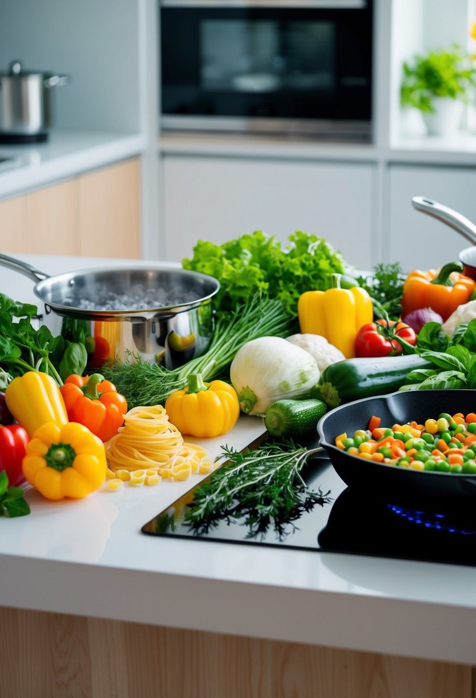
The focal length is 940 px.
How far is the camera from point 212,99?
371 centimetres

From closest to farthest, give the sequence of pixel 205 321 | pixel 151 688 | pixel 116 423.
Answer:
pixel 151 688 < pixel 116 423 < pixel 205 321

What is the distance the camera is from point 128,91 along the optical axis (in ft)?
12.2

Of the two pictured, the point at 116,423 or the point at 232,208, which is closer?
the point at 116,423

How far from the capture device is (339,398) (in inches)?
48.4

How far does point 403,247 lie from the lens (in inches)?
136

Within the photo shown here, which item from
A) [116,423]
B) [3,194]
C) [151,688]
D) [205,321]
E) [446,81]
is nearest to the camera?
[151,688]

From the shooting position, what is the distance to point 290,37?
356 centimetres

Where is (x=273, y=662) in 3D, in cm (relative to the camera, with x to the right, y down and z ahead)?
(3, 30, 89)

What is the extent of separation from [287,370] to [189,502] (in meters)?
0.32

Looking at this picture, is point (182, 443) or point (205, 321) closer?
point (182, 443)

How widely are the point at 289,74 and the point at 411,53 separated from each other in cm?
49

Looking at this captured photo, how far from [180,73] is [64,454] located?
2.99 m

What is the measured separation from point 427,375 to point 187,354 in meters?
0.34

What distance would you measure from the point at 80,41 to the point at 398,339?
111 inches

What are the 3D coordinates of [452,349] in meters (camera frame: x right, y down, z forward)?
(0.28, 0.00, 1.24)

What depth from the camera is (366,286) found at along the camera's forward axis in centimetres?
162

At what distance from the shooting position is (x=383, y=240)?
3489 millimetres

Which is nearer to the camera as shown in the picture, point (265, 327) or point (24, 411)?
point (24, 411)

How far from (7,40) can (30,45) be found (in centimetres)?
10

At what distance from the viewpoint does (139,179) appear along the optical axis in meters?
3.71

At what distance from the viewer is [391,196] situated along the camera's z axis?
343 centimetres

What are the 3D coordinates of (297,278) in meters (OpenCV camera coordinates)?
(0.10, -0.12, 1.57)
